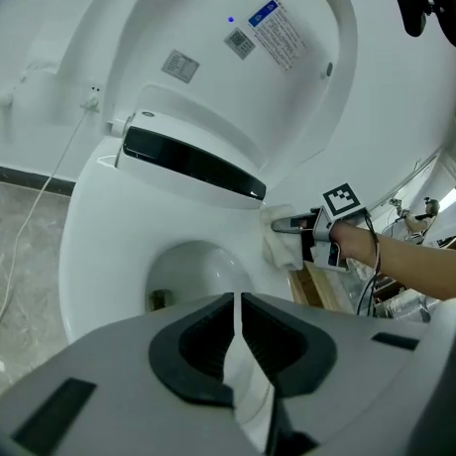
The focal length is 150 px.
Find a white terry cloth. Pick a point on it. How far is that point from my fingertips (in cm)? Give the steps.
Where the fingertips would meet: pixel (245, 291), depth ≈ 11.0 cm
White terry cloth: pixel (281, 248), depth ≈ 31.6 cm
Ahead = object depth − fingertip depth = 31.6 − 11.0 = 20.6 cm
Right of the fingertips ≈ 9.3 cm
Down from the fingertips ≈ 0.2 cm
Total distance = √(ahead² + right² + down²) = √(20.6² + 9.3² + 0.2²) = 22.6 cm
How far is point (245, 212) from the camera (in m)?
0.321
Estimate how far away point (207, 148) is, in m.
0.236
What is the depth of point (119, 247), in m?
0.144
